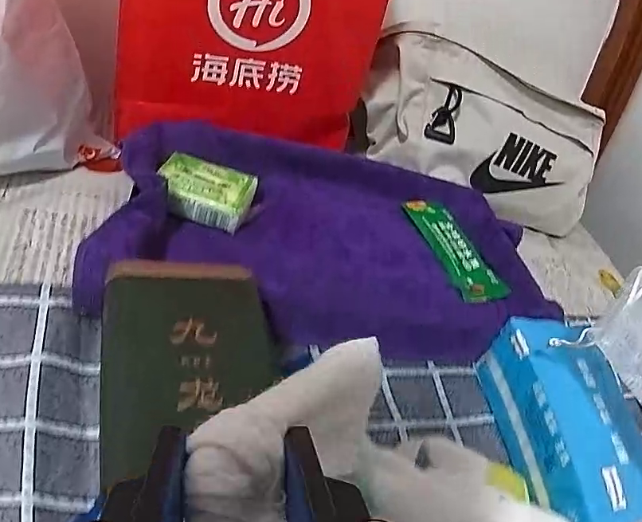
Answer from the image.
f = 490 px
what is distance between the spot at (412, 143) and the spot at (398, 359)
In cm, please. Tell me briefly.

Close to 24.9 centimetres.

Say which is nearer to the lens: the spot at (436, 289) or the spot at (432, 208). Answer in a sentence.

It looks like the spot at (436, 289) is nearer.

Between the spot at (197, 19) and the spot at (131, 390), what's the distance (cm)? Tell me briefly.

Roughly 31.5 centimetres.

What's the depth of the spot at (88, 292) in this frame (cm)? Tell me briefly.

Looks like 23.4 centimetres.

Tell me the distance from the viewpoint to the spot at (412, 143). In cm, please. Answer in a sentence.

The spot at (412, 143) sits about 48.7 centimetres away.

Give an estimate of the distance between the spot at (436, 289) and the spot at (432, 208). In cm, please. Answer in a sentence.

It's about 11.4 centimetres.

